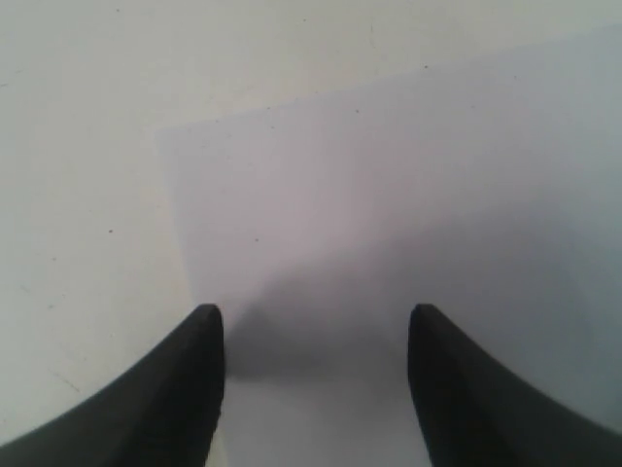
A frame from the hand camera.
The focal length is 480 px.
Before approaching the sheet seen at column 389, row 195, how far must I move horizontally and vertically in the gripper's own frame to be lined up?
2.2 cm to the right and 2.8 cm up
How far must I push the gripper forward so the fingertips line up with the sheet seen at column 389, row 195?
roughly 3.1 cm
